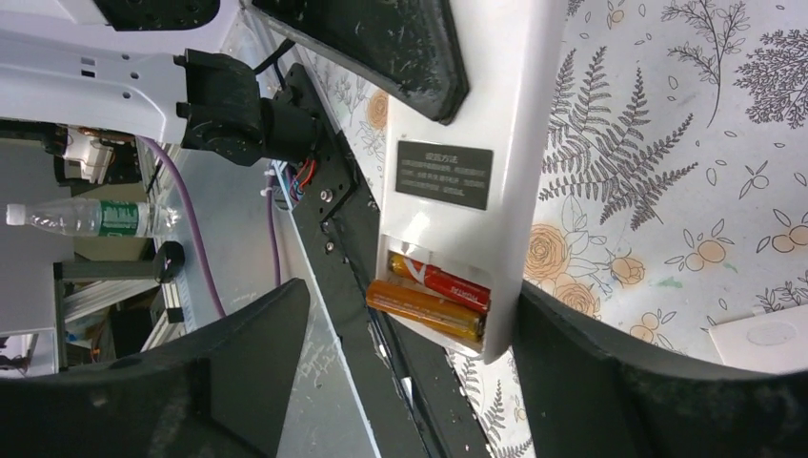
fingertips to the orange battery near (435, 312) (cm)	2.0
